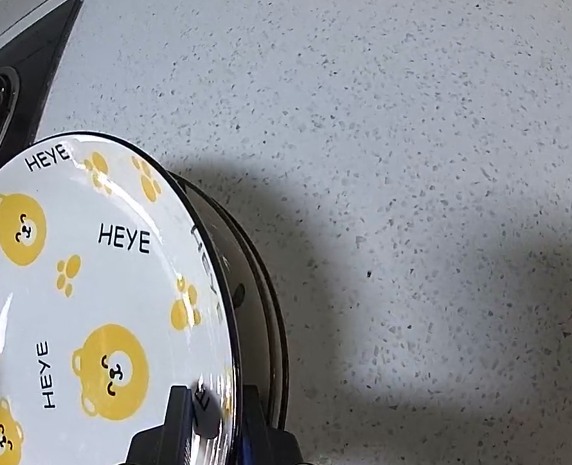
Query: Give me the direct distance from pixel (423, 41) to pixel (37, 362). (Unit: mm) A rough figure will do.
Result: ~260 mm
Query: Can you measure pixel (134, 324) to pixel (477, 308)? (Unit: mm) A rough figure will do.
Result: 135 mm or so.
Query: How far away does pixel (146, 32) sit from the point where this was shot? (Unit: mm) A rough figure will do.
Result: I'd estimate 262 mm.
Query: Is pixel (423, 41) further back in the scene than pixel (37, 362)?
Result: Yes.
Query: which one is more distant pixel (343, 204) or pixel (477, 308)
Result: Pixel (343, 204) sits farther back.
